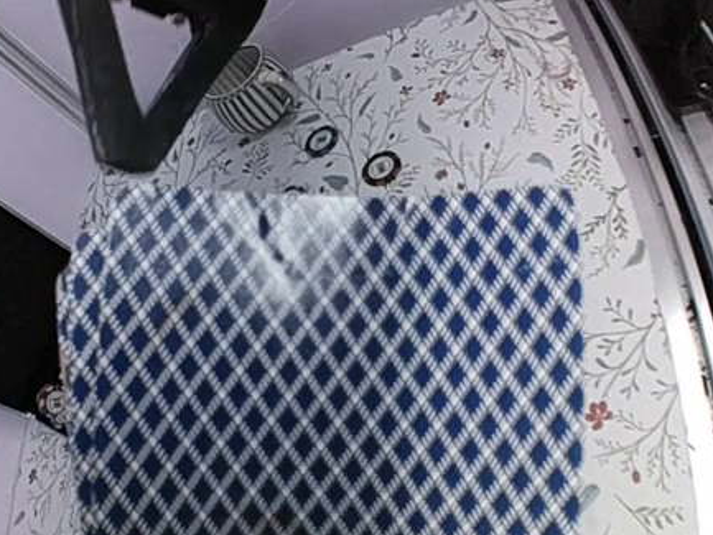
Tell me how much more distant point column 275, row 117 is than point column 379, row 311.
56 cm
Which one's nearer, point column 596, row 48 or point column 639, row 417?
point column 639, row 417
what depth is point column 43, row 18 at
65 cm
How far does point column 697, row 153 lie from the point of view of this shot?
38 cm
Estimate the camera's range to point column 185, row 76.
13 cm
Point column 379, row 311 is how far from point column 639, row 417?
34 cm
